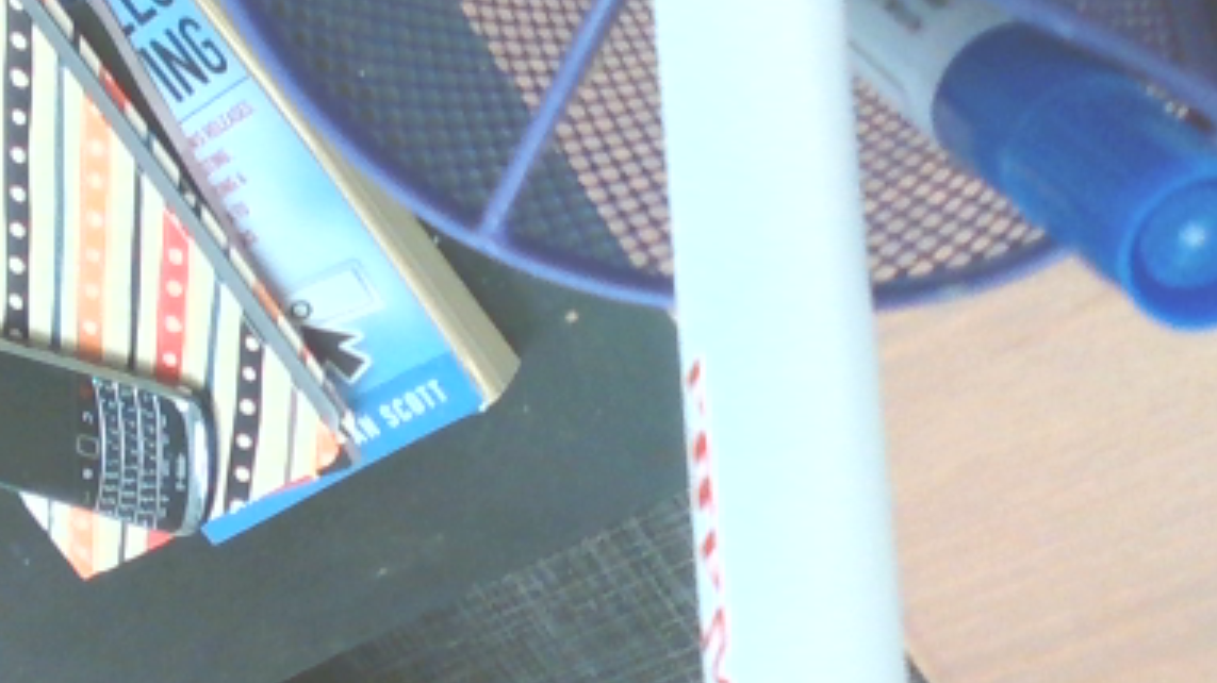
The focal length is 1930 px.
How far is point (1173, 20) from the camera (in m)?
0.168
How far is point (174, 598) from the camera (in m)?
0.762
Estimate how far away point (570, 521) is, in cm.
68.2
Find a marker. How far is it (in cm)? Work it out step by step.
Position in the image: (1186, 228)
Endpoints: (1004, 192), (1101, 65)
Apparent size = √((1101 - 1004)² + (192 - 65)²) = 160 px
Actual size ≈ 1.2 cm
Depth = focal length · actual size / apparent size = 1930 · 1.2 / 160 = 14.5 cm
